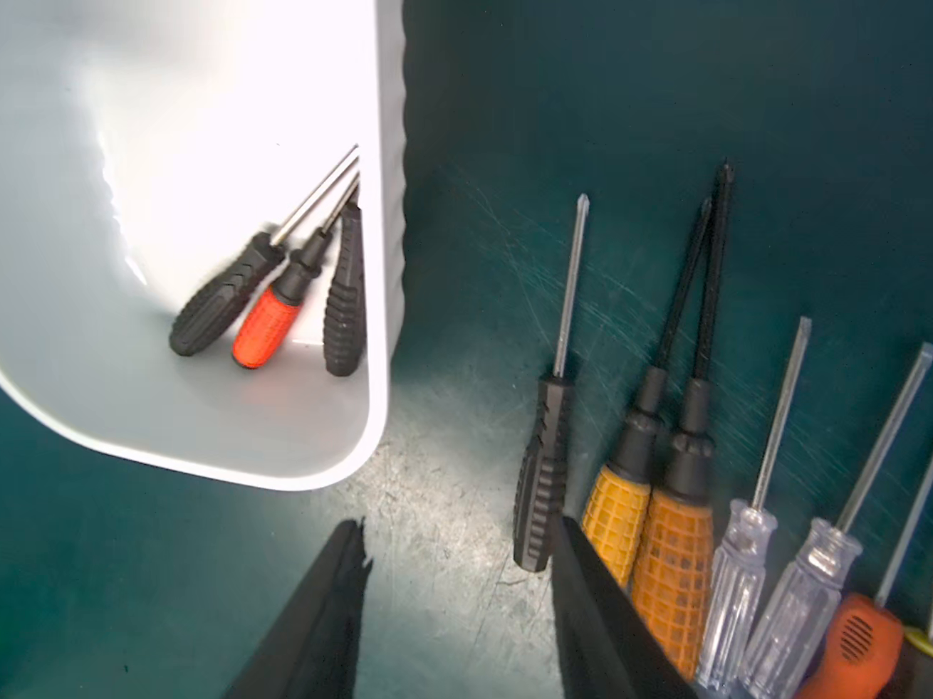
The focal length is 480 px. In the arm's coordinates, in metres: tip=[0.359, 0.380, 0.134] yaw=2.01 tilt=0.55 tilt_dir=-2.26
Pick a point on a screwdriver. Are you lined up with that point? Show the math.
Screwdriver: pixel (539, 498)
Spot straight below the gripper: (526, 430)
Error right in the picture ≈ 0.006 m
Error up in the picture ≈ -0.020 m
Picture right, in the arm's axes = (cos(yaw), sin(yaw)) = (cos(2.01), sin(2.01)) = (-0.425, 0.905)
Picture up, in the arm's axes = (-sin(yaw), cos(yaw)) = (-0.905, -0.425)
Move = error right * picture right + error up * picture up = 0.006 * (-0.425, 0.905) + (-0.020) * (-0.905, -0.425) = (0.016, 0.014) m
New position = tip + move = (0.359, 0.380) + (0.016, 0.014) = (0.375, 0.394) m
Length of the move = sqrt(0.016^2 + 0.014^2) = 0.021 m
Lined up (within 0.02 m)? 0.021 >= 0.02, so no
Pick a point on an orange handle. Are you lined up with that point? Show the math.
Orange handle: pixel (268, 323)
Spot straight below the gripper: (526, 430)
Error right in the picture ≈ -0.107 m
Error up in the picture ≈ 0.043 m
Picture right, in the arm's axes = (cos(yaw), sin(yaw)) = (cos(2.01), sin(2.01)) = (-0.425, 0.905)
Picture up, in the arm's axes = (-sin(yaw), cos(yaw)) = (-0.905, -0.425)
Move = error right * picture right + error up * picture up = -0.107 * (-0.425, 0.905) + 0.043 * (-0.905, -0.425) = (0.007, -0.115) m
New position = tip + move = (0.359, 0.380) + (0.007, -0.115) = (0.366, 0.265) m
Length of the move = sqrt(0.007^2 + (-0.115)^2) = 0.115 m
Lined up (within 0.02 m)? 0.115 >= 0.02, so no
